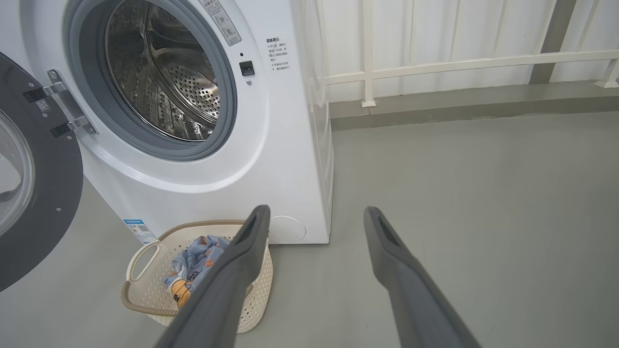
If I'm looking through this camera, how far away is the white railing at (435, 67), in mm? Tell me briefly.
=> Maybe 1084 mm.
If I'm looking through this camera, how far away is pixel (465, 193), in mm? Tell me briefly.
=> Maybe 696 mm.
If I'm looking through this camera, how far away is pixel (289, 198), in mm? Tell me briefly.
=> Maybe 521 mm.
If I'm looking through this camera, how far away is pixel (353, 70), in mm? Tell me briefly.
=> Maybe 1152 mm.
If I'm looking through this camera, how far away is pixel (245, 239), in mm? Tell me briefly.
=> Maybe 82 mm.
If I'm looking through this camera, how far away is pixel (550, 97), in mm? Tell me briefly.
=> Maybe 990 mm.
